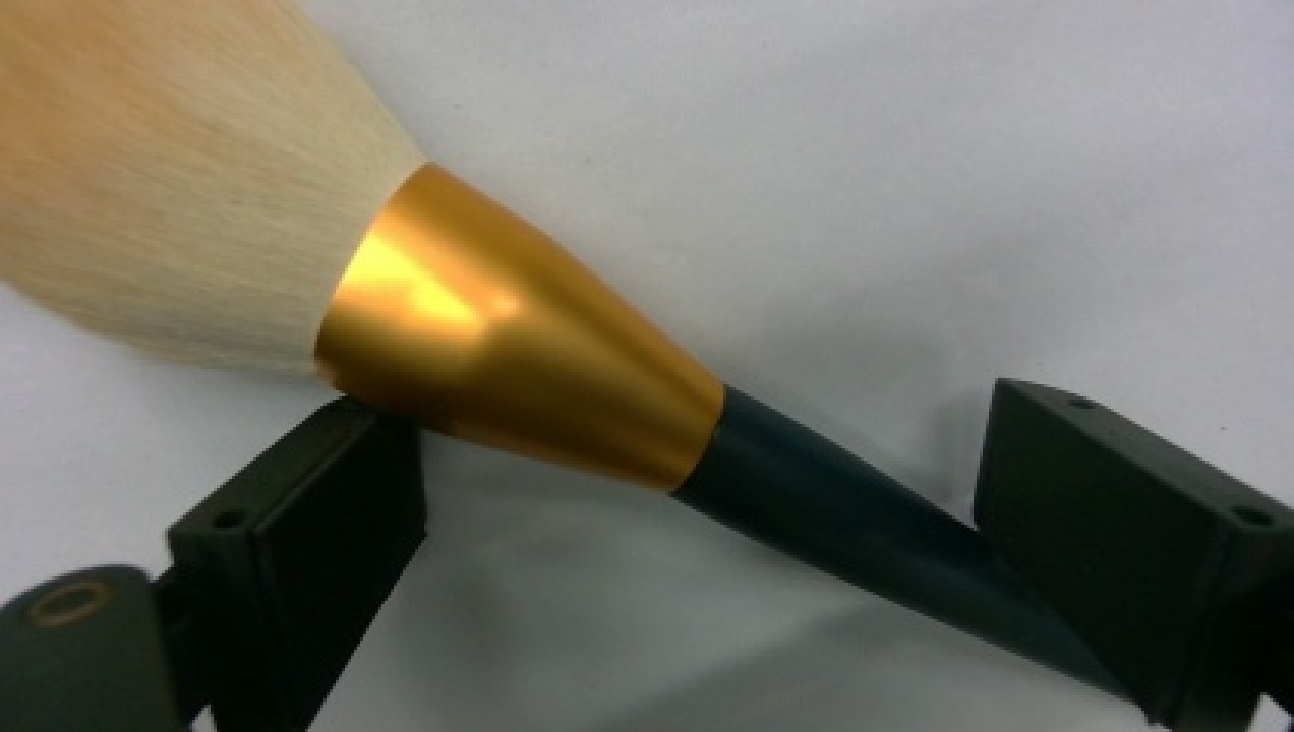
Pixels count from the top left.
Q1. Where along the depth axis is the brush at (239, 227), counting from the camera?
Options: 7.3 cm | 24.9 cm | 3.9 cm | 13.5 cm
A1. 7.3 cm

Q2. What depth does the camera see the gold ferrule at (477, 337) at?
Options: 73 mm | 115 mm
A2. 73 mm

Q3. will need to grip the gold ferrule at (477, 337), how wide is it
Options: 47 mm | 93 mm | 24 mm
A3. 24 mm

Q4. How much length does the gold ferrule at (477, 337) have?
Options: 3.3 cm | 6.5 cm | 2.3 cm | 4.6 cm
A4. 4.6 cm

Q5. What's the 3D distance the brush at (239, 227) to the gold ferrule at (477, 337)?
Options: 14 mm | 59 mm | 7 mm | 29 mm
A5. 29 mm

